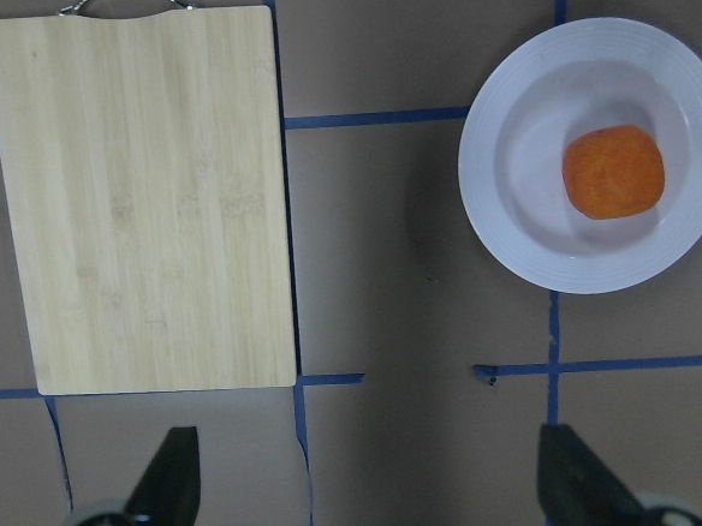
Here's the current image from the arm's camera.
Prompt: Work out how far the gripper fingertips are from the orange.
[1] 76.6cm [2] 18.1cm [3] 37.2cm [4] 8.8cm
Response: 3

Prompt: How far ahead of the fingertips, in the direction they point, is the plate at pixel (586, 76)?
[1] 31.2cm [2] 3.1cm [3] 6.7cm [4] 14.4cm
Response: 1

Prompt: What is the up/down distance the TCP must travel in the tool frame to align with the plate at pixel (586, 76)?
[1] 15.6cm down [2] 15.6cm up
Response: 2

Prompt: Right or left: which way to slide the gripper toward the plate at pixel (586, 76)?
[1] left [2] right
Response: 2

